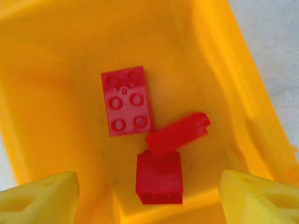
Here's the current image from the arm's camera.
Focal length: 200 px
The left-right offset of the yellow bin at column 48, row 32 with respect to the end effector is 6 cm to the left.
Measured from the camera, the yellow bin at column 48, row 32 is 12 cm away.
